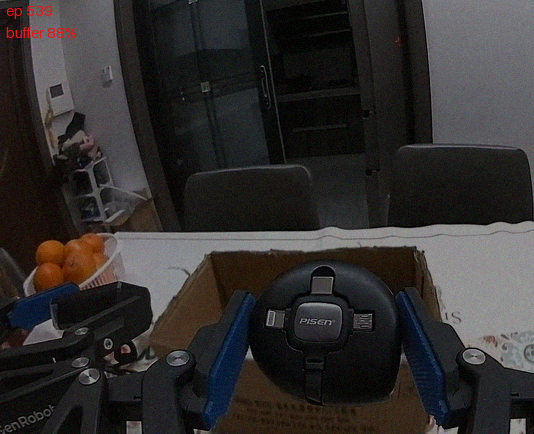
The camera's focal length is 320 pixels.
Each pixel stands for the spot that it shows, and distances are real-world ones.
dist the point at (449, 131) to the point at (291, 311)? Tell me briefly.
approx 1376mm
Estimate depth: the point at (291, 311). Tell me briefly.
Maybe 102mm.
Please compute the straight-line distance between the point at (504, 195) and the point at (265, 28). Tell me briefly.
Best guess: 1260mm.
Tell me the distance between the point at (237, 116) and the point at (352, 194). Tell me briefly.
1266mm or so.
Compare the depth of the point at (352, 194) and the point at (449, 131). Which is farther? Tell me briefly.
The point at (352, 194) is the farther one.
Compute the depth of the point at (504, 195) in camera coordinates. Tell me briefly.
Close to 615mm.
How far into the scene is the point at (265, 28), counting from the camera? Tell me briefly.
Estimated at 1330mm.
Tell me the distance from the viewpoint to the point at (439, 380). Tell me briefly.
It's roughly 63mm from the lens.
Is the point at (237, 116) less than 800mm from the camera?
No
